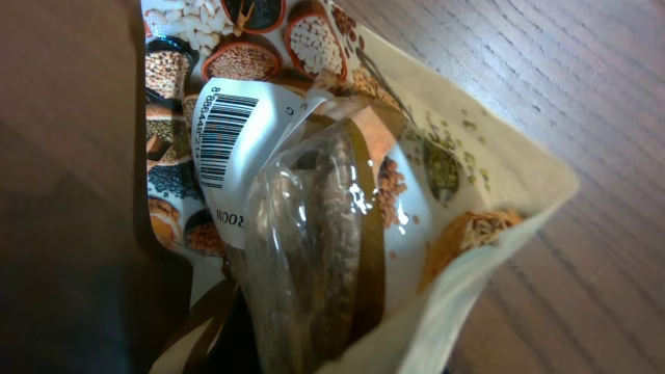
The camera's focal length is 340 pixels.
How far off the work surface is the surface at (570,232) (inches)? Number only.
0.0

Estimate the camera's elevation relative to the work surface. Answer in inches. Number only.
4.4

